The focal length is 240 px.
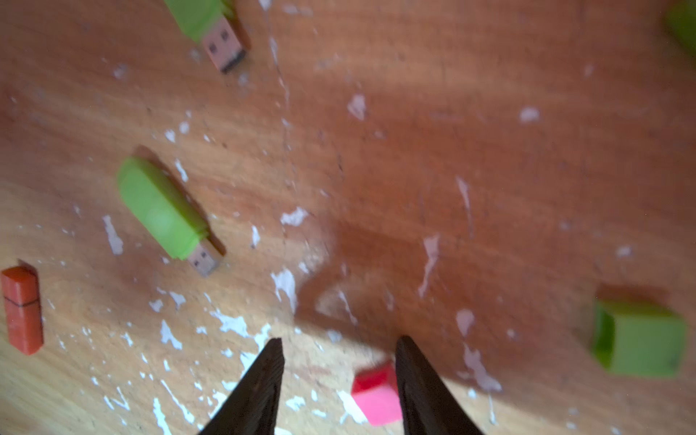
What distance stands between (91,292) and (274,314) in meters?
0.117

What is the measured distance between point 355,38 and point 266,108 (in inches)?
1.49

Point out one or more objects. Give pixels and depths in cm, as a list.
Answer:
- pink cap (376, 394): 9.9 cm

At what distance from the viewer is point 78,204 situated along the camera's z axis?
5.04 inches

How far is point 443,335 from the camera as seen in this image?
3.60 inches

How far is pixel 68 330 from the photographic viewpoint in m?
0.155

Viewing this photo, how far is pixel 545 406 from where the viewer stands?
0.088 metres

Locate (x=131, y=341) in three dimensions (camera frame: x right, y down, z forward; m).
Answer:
(-0.121, 0.070, 0.140)

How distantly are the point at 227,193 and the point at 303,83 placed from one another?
52 millimetres

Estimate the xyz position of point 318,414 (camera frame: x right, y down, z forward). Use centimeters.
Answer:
(-1.1, 9.0, 11.6)

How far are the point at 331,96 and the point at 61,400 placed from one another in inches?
10.70

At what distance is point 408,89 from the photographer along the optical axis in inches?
3.02

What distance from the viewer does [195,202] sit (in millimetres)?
107

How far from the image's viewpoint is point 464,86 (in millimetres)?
73

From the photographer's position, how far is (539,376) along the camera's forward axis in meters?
0.086

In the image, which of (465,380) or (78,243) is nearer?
(465,380)

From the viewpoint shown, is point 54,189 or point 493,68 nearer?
point 493,68

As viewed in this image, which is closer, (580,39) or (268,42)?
(580,39)
